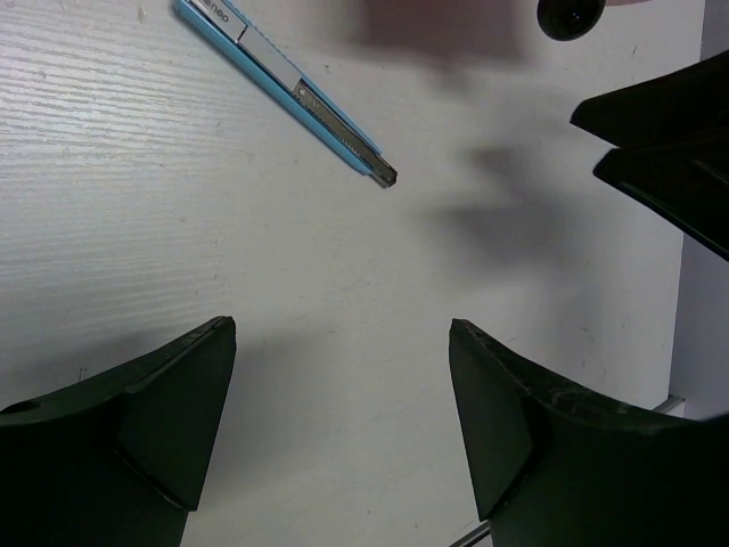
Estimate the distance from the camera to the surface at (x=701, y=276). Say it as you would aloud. Fifty-six centimetres.
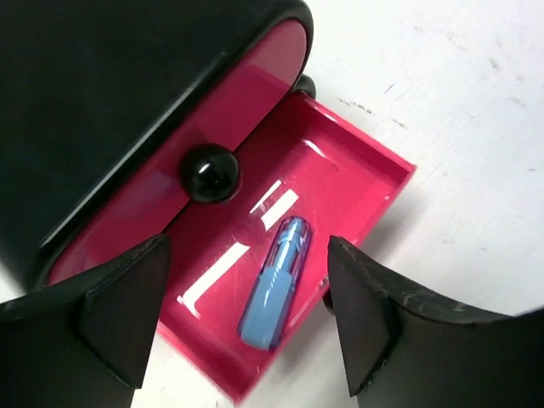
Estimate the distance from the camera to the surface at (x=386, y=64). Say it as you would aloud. Thirty-five centimetres.
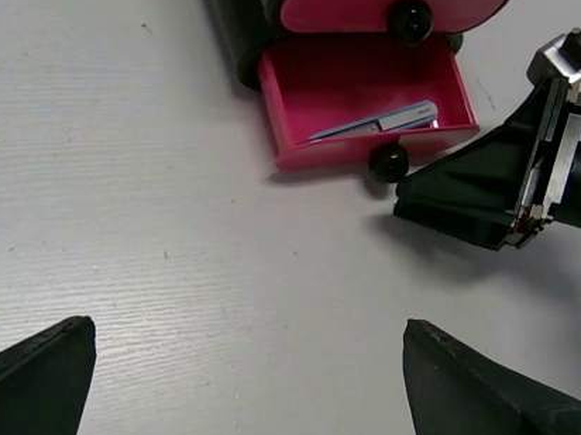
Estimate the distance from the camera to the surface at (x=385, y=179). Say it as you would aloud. Forty-two centimetres.
